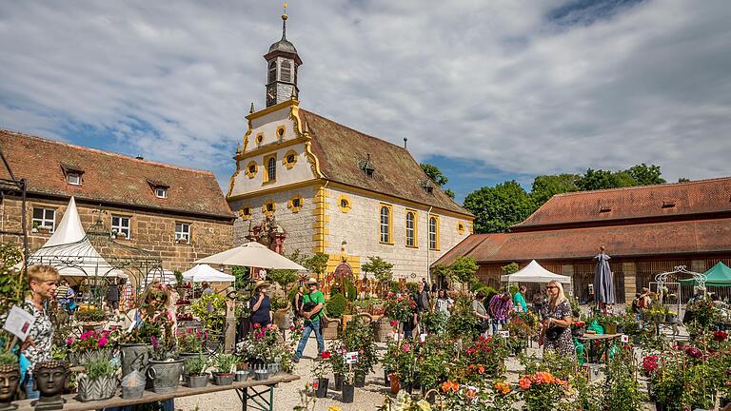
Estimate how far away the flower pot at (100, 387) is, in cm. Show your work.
Edges: (77, 388), (117, 386)
True size ≈ 34.0 cm
Size in pixels = √((117 - 77)² + (388 - 386)²) = 40 px
Focal length ≈ 550 px
Depth = focal length · true size / size in pixels = 550 · 34.0 / 40 = 467.5 cm
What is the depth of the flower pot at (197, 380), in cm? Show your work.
Edges: (183, 380), (208, 380)
True size ≈ 24.4 cm
Size in pixels = 208 - 183 = 25 px
Depth = focal length · true size / size in pixels = 550 · 24.4 / 25 = 536.8 cm
